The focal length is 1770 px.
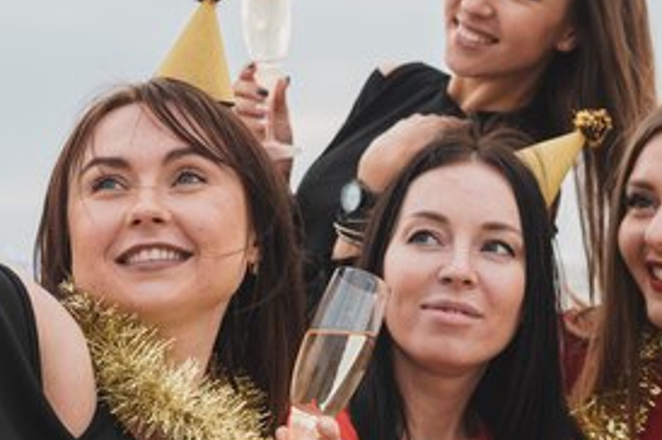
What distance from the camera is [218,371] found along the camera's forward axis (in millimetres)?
2364

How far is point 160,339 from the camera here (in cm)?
217

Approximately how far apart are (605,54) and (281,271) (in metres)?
1.81

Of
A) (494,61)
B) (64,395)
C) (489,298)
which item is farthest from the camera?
(494,61)

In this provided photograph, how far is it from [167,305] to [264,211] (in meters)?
0.23

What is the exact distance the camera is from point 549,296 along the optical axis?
2.76m

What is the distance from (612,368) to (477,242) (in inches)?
24.5

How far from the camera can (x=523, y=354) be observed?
275cm

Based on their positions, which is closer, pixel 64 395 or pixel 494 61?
pixel 64 395

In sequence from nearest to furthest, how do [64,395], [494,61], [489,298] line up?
1. [64,395]
2. [489,298]
3. [494,61]

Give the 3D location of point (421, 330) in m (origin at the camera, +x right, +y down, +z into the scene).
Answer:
(0.13, 0.16, 2.62)

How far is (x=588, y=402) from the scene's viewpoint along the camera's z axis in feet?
10.1

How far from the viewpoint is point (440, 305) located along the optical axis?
8.56 ft

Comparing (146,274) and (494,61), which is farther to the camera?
(494,61)

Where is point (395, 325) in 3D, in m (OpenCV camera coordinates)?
(0.10, 0.16, 2.66)

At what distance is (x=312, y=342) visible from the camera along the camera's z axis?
2000mm

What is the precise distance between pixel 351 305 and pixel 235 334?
41 centimetres

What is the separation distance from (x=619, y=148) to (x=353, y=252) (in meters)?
0.70

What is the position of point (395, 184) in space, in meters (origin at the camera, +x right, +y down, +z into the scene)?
(0.10, -0.06, 2.80)

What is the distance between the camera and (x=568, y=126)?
4.04 metres

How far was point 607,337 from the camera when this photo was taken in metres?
3.12

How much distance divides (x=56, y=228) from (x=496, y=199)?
2.37ft

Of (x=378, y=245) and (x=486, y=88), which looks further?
(x=486, y=88)
